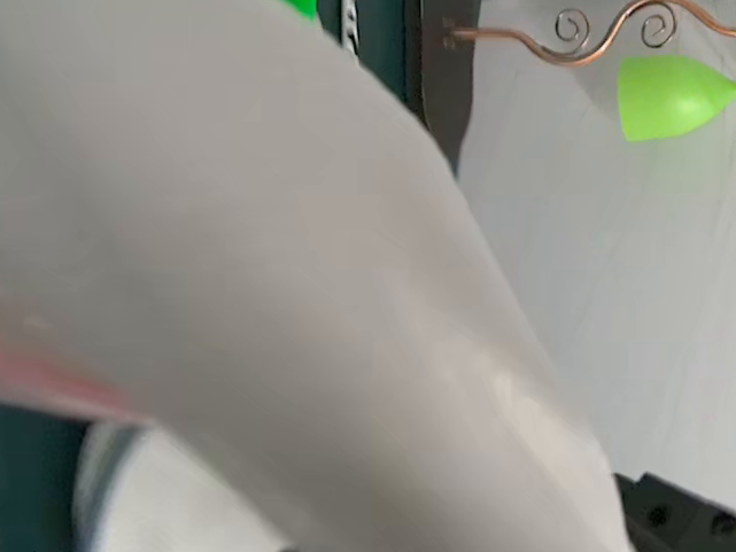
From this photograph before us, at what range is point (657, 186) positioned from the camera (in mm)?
788

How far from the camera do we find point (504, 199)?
870mm

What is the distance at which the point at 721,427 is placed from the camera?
0.711 meters

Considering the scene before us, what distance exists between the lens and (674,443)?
731 mm

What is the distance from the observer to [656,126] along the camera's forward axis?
2.350 feet

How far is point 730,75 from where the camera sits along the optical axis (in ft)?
2.434

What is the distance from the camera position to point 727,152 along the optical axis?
0.757 meters

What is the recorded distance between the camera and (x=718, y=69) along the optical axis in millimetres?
753
